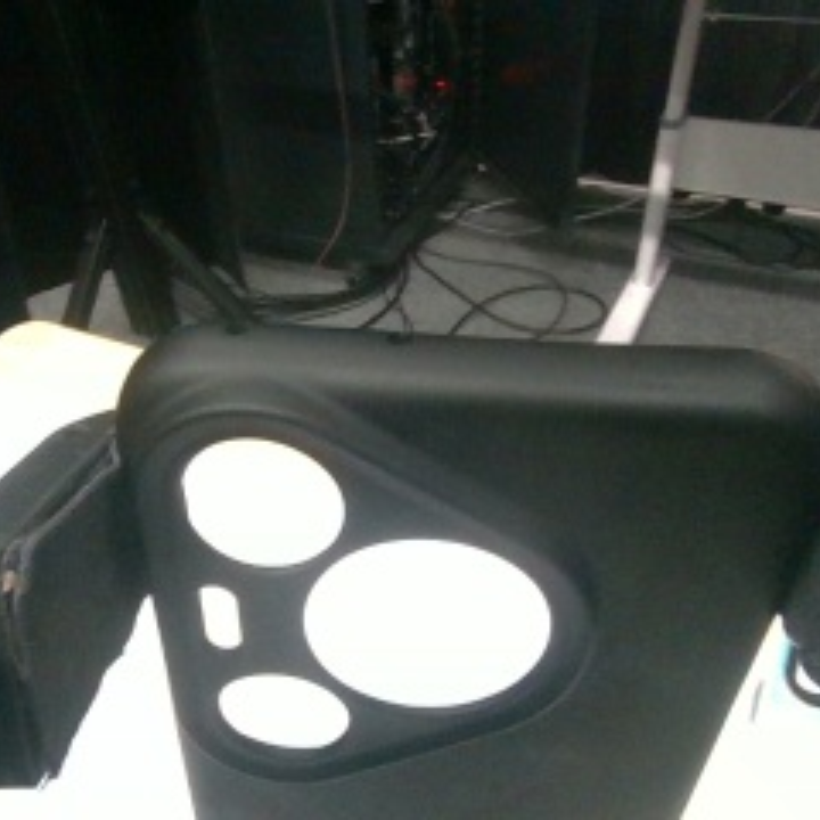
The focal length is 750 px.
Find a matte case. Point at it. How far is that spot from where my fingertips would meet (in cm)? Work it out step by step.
Where the fingertips would meet: pixel (433, 452), depth: about 11.2 cm
Matte case: pixel (630, 466), depth: about 7.6 cm
Ahead = object depth - fingertip depth = 7.6 - 11.2 = -3.6 cm
Right of the fingertips: about 1.7 cm
Down from the fingertips: about -0.1 cm
Straight-line distance = sqrt(ahead^2 + right^2 + down^2) = sqrt((-3.6)^2 + 1.7^2 + (-0.1)^2) = 4.0 cm
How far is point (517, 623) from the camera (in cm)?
8.4
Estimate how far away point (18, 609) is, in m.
0.07
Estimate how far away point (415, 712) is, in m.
0.09
